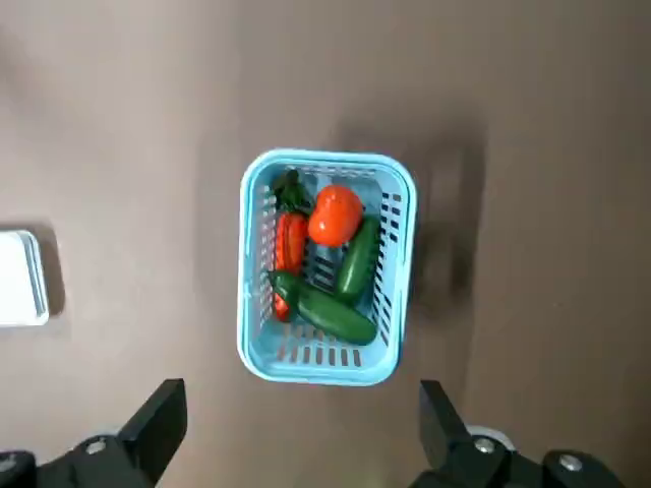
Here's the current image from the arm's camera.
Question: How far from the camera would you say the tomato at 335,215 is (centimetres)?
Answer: 51.8 centimetres

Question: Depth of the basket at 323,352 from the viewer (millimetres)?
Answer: 532 millimetres

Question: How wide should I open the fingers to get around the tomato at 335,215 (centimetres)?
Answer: 6.7 centimetres

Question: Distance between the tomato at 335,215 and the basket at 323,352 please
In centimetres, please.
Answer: 18.6 centimetres

